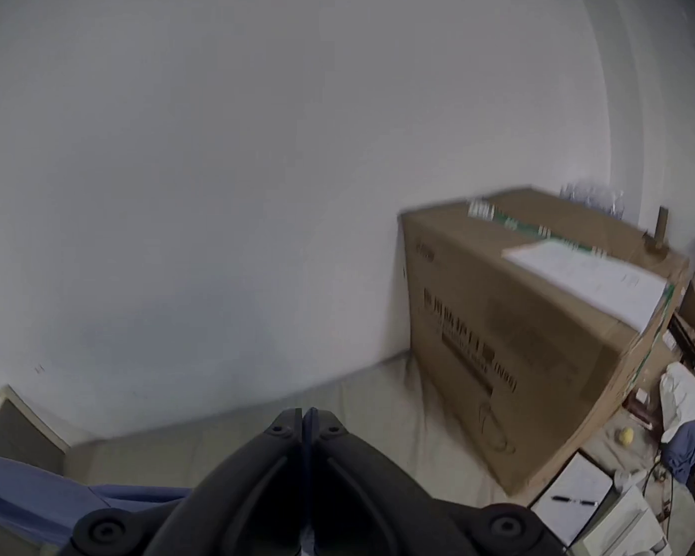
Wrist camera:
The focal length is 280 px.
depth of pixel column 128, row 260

Somewhere near 536 mm.

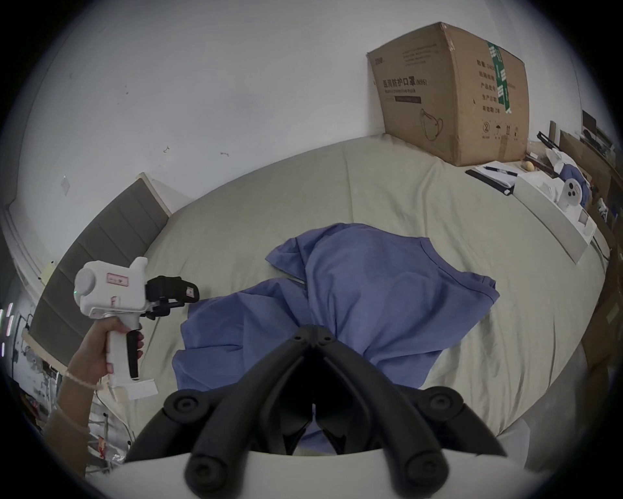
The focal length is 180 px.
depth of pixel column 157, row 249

Somewhere near 675 mm.

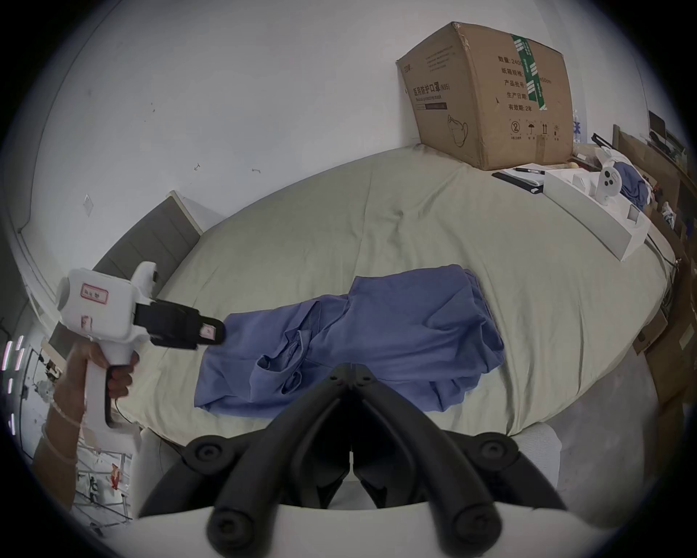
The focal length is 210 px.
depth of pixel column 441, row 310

Somewhere near 214 mm.

